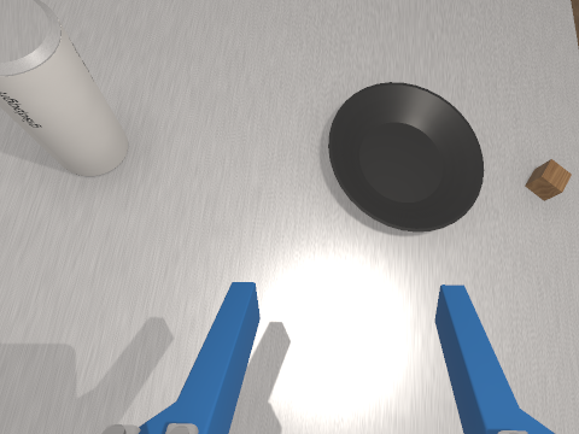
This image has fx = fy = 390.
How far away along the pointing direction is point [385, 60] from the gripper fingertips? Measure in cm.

Around 33.1 cm

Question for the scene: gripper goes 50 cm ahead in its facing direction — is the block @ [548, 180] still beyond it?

No

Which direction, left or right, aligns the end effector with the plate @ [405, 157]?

Right

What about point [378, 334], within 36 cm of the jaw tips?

Yes

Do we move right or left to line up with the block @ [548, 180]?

Right

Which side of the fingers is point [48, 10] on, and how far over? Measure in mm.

160 mm left

